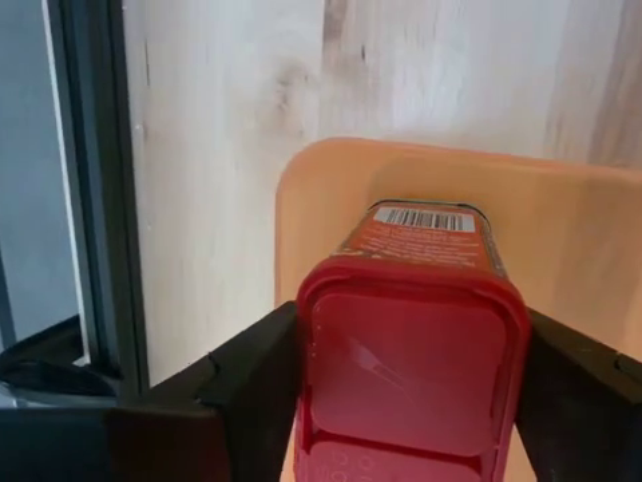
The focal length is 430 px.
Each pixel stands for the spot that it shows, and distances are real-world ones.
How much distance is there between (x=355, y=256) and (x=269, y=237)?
0.119m

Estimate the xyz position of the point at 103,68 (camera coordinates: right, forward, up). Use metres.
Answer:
(-0.096, 0.202, 0.076)

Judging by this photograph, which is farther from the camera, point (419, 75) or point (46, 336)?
point (46, 336)

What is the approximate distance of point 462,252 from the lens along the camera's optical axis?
9.4cm

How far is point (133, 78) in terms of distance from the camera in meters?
0.207

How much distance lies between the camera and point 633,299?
0.151 metres

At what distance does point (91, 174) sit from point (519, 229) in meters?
0.193

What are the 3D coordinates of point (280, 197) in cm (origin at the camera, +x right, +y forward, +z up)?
(-1.8, 19.5, 1.9)

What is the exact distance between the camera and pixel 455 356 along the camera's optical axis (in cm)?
8.0

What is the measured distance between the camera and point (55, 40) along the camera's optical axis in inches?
7.81

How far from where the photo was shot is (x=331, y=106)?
0.176m

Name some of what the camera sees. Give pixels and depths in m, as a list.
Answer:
- red lid (411,355): 0.082 m

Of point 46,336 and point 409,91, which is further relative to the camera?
point 46,336

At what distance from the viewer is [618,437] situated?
0.057 meters

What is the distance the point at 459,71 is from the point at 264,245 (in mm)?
112

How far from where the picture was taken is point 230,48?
0.186 m

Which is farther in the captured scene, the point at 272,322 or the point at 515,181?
the point at 515,181
